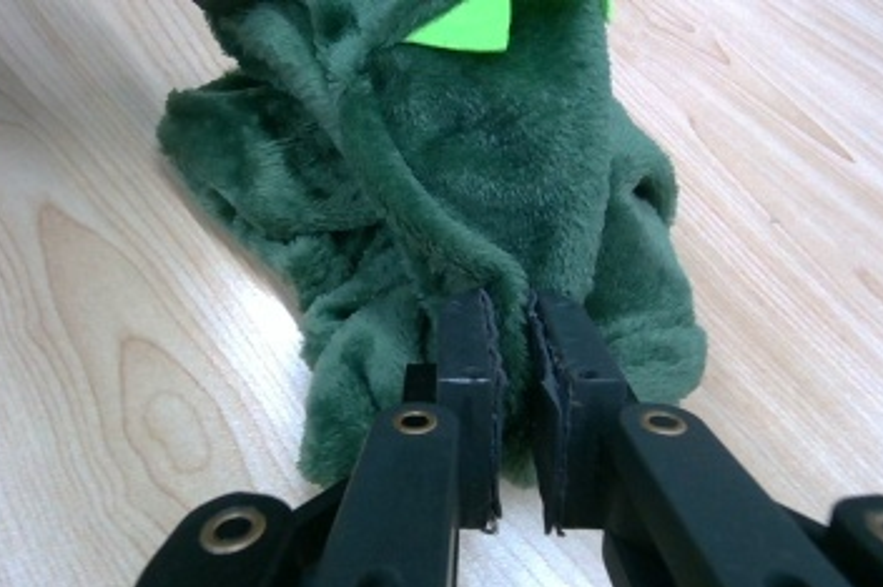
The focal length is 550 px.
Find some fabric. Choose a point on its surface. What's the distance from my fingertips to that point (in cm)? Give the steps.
Where the fingertips would meet: pixel (501, 332), depth ≈ 11.2 cm
Fabric: pixel (420, 171), depth ≈ 10.0 cm
Ahead = object depth - fingertip depth = 10.0 - 11.2 = -1.2 cm
Right of the fingertips ≈ -1.6 cm
Down from the fingertips ≈ -3.0 cm
Distance = √(ahead² + right² + down²) = √((-1.2)² + (-1.6)² + (-3.0)²) = 3.6 cm
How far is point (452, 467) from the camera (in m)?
0.060
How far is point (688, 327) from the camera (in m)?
0.136
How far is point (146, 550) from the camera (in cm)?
12.9
